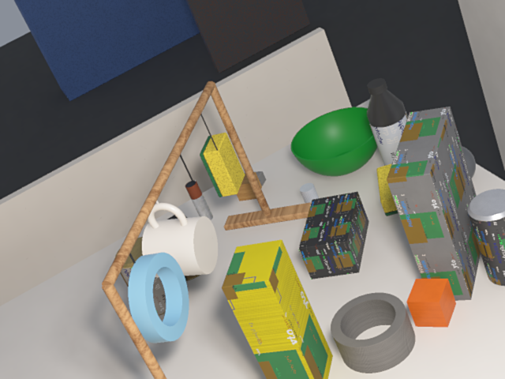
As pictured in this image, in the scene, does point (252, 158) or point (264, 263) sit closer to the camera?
point (264, 263)

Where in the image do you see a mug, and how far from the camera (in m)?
(182, 240), 1.294 m

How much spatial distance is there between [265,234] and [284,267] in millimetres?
415

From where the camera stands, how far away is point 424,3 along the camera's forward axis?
4053 millimetres

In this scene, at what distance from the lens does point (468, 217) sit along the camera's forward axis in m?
1.342

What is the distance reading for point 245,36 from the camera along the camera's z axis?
13.797 feet

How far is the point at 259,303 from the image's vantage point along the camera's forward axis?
117.9cm

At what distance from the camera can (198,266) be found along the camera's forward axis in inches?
51.01

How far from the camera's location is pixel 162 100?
13.824 ft

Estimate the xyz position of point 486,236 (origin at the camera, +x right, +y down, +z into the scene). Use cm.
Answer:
(30.5, 6.1, 126.2)

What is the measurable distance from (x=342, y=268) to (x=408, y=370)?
0.793ft

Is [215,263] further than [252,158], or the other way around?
[252,158]

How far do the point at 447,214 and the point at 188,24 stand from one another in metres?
3.563

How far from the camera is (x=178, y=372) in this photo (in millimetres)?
1409

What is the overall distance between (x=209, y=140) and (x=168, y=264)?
1.128ft

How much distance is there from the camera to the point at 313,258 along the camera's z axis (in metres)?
1.448

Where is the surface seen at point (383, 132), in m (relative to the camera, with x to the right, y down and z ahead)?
(0.213, -0.093, 1.579)

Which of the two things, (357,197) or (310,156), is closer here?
(357,197)
